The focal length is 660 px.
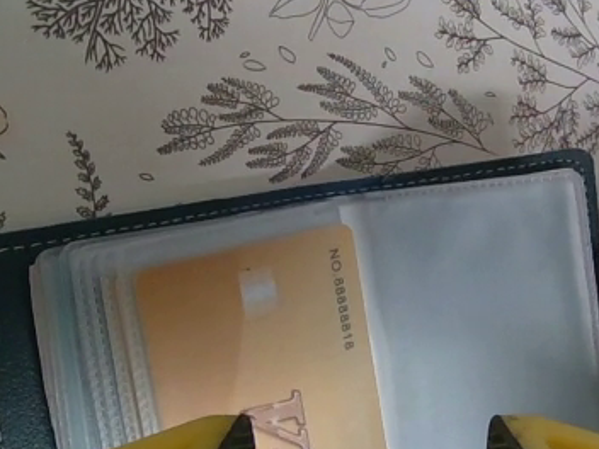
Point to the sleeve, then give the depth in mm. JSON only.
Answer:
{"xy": [490, 305], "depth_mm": 168}

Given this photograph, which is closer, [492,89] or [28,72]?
[28,72]

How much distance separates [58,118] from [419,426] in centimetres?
11.5

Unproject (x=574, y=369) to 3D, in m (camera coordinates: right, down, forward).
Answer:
(0.072, 0.038, 0.169)

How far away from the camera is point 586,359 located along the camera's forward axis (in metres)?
0.168

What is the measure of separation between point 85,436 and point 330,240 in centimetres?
6.8

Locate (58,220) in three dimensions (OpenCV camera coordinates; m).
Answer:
(-0.050, -0.001, 0.143)

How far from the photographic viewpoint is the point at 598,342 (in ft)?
0.551

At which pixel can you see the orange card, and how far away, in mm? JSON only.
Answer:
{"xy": [269, 373], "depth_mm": 152}

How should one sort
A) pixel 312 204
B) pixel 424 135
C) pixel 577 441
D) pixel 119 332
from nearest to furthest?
pixel 577 441
pixel 119 332
pixel 312 204
pixel 424 135

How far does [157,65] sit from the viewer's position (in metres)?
0.154

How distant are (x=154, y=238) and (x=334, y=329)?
0.049 meters

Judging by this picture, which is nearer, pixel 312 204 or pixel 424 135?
pixel 312 204

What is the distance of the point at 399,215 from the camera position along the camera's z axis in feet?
0.549

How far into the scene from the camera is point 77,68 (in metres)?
0.145

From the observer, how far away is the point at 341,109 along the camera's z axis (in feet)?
0.591

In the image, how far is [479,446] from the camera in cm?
17.3

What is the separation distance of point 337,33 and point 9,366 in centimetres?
11.3

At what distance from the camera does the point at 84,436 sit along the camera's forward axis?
5.39 inches
